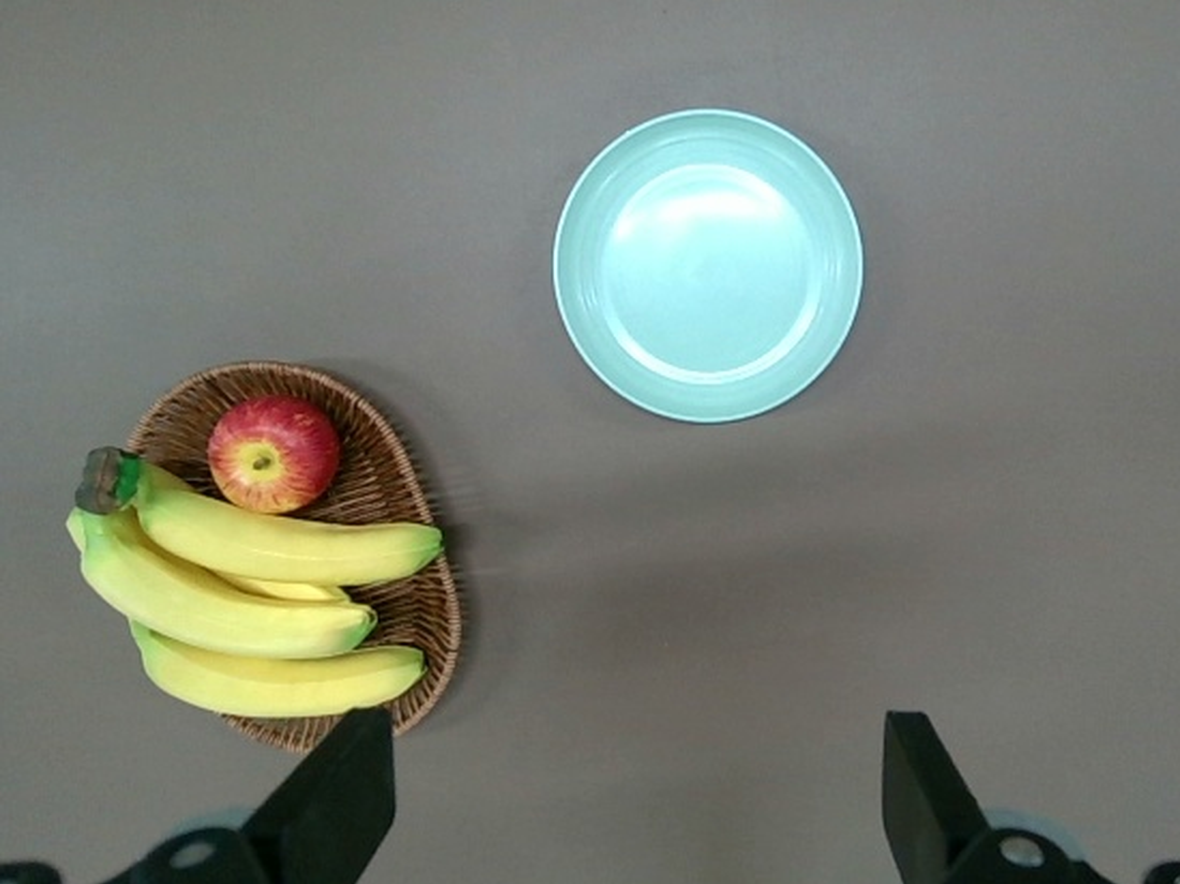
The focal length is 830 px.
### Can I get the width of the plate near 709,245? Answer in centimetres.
19.7 cm

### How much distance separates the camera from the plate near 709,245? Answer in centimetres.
54.7 cm

